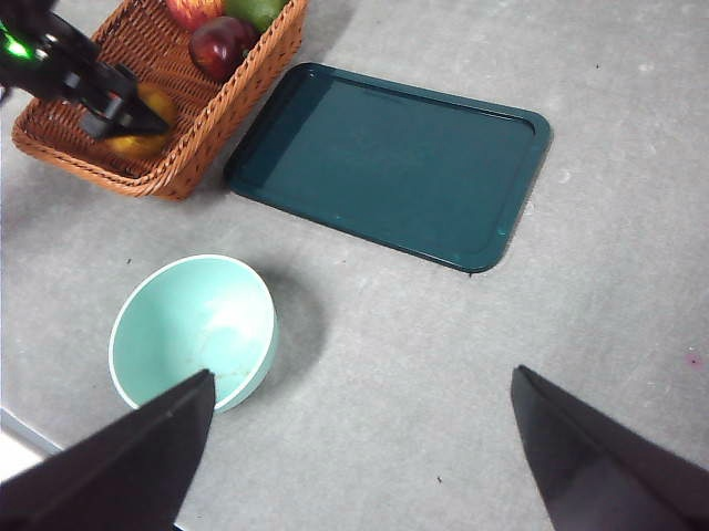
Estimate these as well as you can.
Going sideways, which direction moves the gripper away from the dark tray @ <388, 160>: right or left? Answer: left
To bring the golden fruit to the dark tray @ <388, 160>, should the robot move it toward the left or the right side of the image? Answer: right
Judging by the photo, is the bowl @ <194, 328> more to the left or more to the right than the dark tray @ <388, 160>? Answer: left
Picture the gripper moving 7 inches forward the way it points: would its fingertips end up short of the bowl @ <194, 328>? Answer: yes
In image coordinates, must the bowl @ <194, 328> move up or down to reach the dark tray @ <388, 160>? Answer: up
